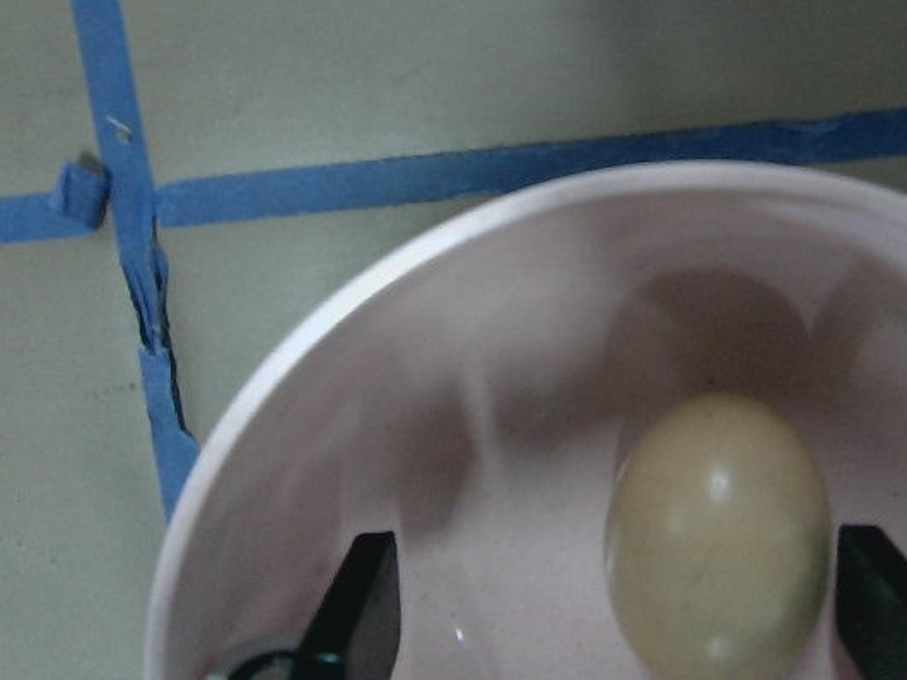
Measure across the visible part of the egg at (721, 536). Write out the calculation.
True size ≈ 4.1 cm
Edges: (605, 536), (829, 536)
Apparent size = 829 − 605 = 224 px
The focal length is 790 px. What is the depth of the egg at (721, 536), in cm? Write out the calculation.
Depth = focal length × true size ÷ apparent size = 790 × 4.1 ÷ 224 = 14.5 cm
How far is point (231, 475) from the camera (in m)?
0.105
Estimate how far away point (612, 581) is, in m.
0.152
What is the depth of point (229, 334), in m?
0.170
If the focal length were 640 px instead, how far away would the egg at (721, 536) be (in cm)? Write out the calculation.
Depth = focal length × true size ÷ apparent size = 640 × 4.1 ÷ 224 = 11.7 cm
